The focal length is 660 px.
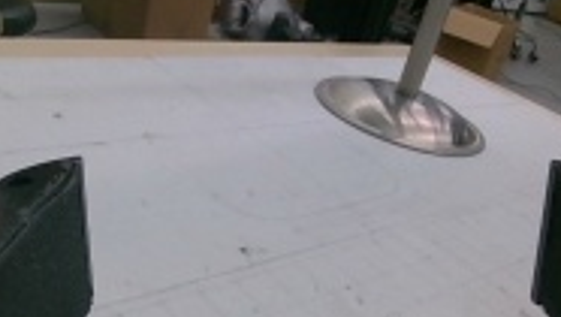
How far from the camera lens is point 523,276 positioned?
0.369 meters

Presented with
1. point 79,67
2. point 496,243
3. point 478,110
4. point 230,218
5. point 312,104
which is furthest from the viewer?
point 478,110

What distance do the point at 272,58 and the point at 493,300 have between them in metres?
0.342

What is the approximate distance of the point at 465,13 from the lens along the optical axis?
3029 millimetres

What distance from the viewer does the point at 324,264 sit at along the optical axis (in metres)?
0.326

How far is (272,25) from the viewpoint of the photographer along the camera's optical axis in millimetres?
2682

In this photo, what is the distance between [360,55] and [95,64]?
31.9cm

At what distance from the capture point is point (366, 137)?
0.497 m

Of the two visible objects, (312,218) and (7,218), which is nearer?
(7,218)

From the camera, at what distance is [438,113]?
579 millimetres

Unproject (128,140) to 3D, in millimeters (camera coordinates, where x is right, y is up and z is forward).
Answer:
(-91, 11, 388)

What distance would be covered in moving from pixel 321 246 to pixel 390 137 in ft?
0.607

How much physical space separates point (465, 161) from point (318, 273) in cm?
23.2

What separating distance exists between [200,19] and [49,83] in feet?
6.956

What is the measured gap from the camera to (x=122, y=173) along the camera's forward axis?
35.0 cm

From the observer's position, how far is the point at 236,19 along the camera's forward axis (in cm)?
271.2

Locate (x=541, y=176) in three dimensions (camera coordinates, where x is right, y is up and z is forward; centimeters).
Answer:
(20.5, -1.5, 52.6)

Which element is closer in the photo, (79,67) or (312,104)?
(79,67)

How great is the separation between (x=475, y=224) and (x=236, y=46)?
298mm

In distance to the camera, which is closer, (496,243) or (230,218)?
(230,218)

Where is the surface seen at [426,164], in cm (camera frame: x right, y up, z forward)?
(10.5, -0.5, 48.0)

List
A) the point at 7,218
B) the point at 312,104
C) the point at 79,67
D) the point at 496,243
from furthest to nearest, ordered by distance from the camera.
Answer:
the point at 312,104 > the point at 79,67 > the point at 496,243 > the point at 7,218

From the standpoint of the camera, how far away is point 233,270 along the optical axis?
29.9cm
